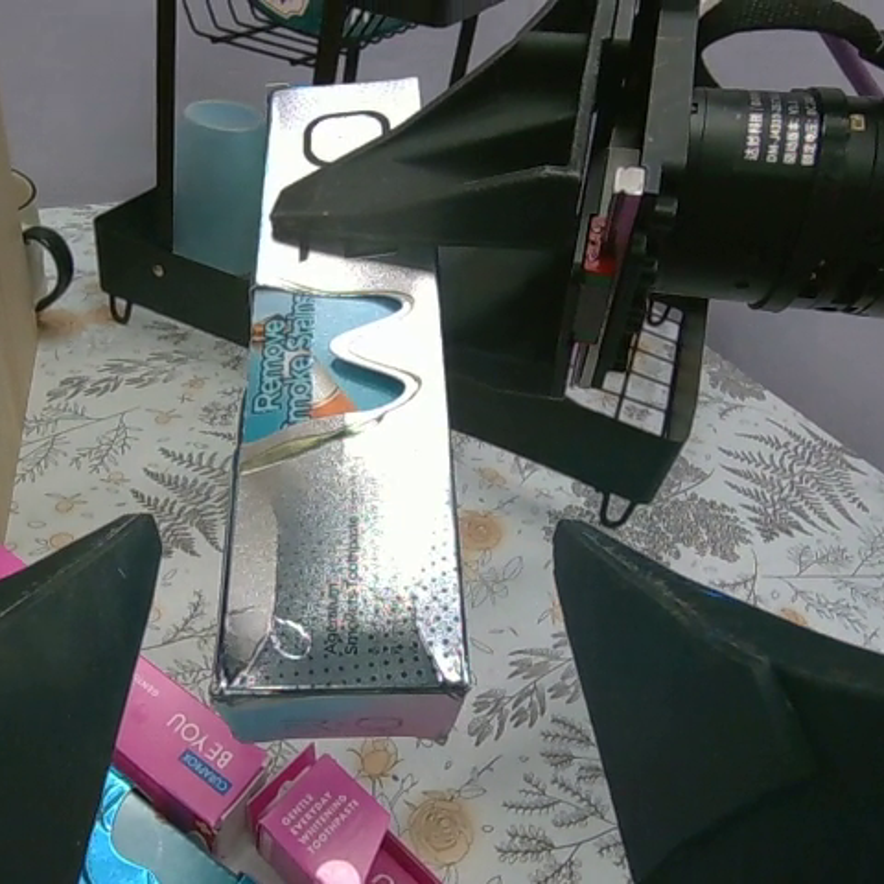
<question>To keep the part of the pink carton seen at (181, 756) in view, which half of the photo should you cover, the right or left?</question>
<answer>right</answer>
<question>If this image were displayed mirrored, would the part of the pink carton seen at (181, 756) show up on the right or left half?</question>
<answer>right</answer>
